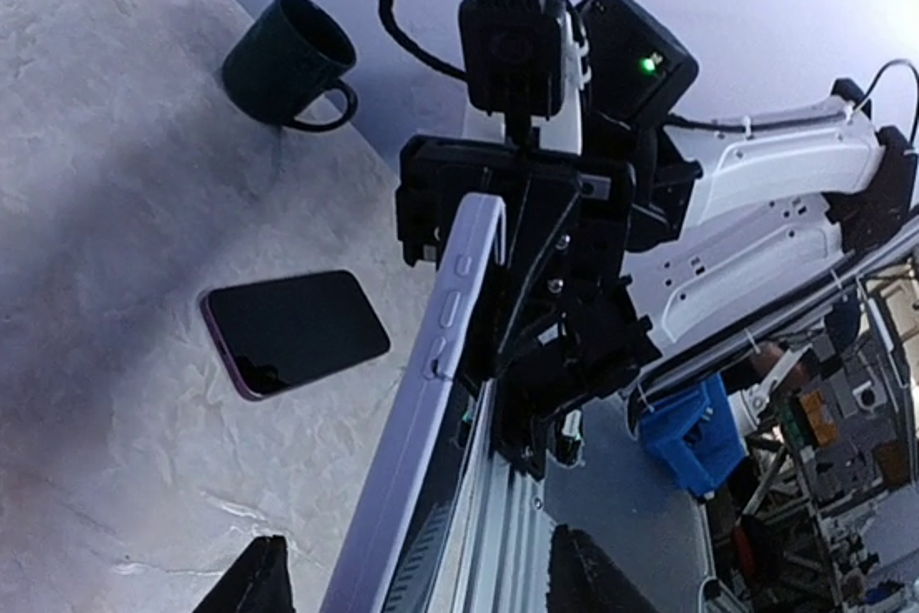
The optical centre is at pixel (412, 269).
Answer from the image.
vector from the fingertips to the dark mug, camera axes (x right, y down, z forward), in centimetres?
[-10.1, -21.7, 34.5]
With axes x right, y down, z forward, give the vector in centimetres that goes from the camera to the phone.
[-7.3, 4.0, 37.2]
